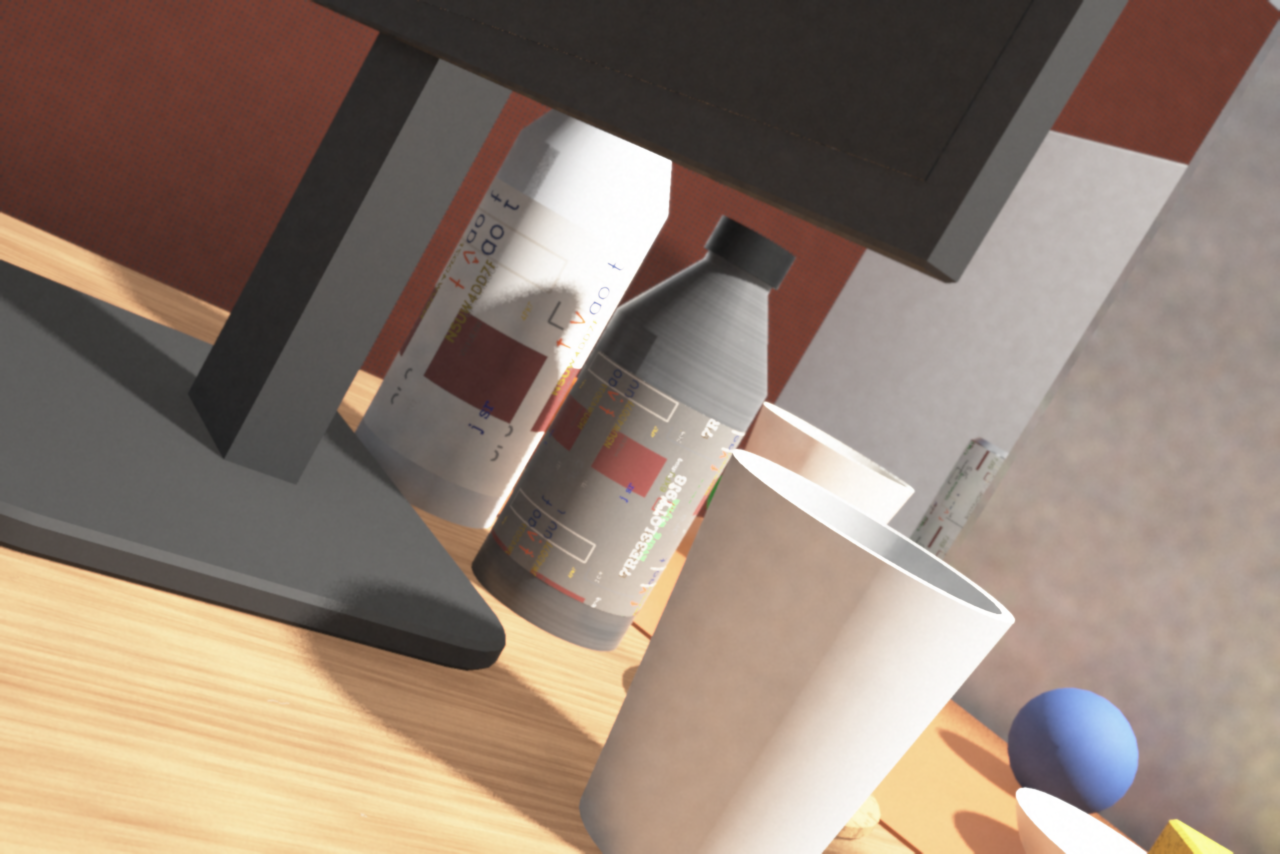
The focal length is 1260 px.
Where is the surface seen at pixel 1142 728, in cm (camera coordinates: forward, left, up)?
(62.6, -24.9, -15.0)

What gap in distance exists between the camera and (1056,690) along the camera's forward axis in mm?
581

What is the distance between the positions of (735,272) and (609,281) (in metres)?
0.07

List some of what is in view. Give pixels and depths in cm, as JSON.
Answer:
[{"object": "ball", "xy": [1073, 749], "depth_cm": 55.4}]

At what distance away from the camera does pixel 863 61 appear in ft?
0.70

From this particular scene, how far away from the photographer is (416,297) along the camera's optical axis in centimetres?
338.2

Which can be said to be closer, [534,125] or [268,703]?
[268,703]

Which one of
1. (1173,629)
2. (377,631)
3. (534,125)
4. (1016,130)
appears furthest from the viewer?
(1173,629)

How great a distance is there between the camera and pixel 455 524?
0.50m

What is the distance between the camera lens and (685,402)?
1.386ft

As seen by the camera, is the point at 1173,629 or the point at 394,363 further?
the point at 1173,629

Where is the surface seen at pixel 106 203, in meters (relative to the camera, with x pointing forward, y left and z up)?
(3.087, 1.305, 0.547)

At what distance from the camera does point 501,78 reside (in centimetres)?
31.4

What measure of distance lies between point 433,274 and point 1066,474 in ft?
9.29

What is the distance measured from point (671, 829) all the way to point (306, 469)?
0.633 feet

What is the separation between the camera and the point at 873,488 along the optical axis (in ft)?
2.08

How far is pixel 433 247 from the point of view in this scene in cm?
335.6

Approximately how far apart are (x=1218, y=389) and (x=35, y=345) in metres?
0.55
